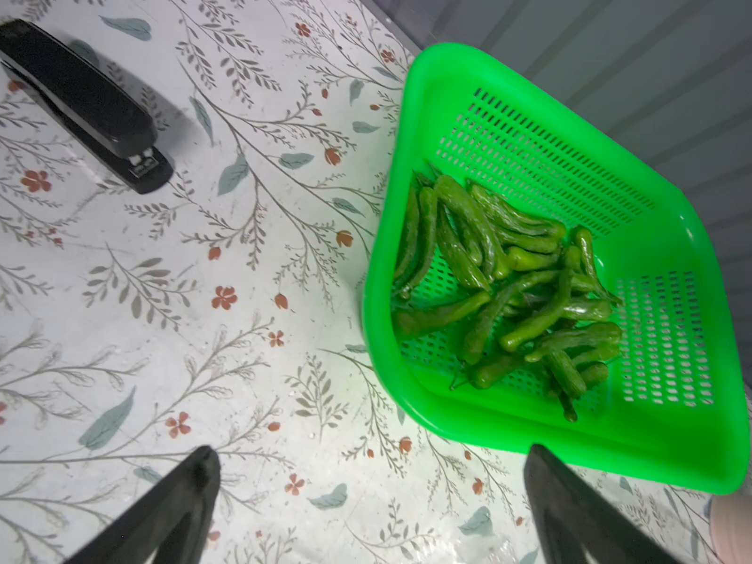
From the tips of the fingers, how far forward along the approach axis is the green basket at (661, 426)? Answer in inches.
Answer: The forward offset of the green basket at (661, 426) from the gripper's fingertips along the approach axis is 6.0 inches.
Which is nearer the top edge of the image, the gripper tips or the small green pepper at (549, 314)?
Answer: The small green pepper at (549, 314) is nearer the top of the image than the gripper tips.
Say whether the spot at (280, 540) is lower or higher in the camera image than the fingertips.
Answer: The spot at (280, 540) is lower in the camera image.
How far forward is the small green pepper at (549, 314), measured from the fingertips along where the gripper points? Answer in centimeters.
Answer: The along-axis distance from the fingertips to the small green pepper at (549, 314) works out to 19.2 centimeters.
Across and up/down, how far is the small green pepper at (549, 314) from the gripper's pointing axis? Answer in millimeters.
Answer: The sideways and vertical offset from the gripper's axis to the small green pepper at (549, 314) is 172 millimeters to the right and 73 millimeters down.
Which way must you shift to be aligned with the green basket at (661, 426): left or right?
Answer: In this image, the green basket at (661, 426) sits on the gripper's right.
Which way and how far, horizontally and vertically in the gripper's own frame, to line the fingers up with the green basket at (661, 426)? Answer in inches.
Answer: To line the gripper up with the green basket at (661, 426) in its own frame, it should move 11.4 inches to the right and 6.7 inches down.
